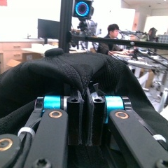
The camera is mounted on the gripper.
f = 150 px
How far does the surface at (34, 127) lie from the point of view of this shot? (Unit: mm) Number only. 68
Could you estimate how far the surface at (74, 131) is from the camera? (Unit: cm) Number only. 8.4
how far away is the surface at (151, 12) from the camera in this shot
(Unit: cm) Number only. 424.7
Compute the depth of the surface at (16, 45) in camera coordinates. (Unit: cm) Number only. 249.9
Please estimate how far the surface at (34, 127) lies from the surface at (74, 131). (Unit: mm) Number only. 25
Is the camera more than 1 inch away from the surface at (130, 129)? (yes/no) Yes
